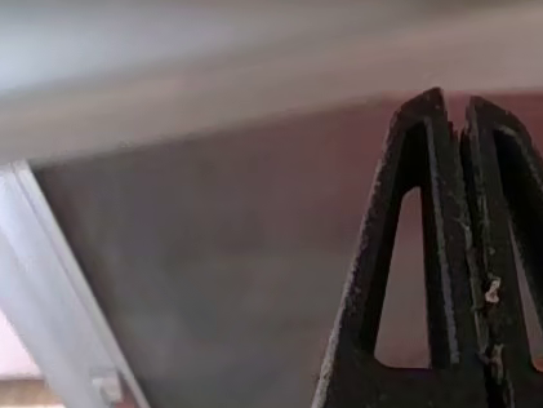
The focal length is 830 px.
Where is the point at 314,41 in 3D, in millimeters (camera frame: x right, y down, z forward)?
(18, -65, 336)

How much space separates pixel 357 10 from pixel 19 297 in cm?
40.3

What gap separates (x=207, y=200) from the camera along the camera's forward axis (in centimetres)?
54.8

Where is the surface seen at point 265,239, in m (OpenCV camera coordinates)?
(-0.002, 0.023, 0.574)

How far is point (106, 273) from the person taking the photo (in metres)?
0.61

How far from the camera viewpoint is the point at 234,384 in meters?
0.73

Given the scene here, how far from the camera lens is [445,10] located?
333 millimetres

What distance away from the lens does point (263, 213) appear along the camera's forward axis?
0.55 m

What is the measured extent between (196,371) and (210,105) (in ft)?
1.32

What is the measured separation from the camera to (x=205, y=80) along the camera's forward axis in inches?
13.48

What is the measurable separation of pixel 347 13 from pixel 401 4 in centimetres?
2.2

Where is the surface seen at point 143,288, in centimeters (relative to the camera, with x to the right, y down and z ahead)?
(-8.7, 5.9, 62.6)

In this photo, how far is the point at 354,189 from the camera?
53.0 centimetres

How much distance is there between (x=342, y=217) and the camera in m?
0.55

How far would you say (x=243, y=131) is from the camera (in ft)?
1.63
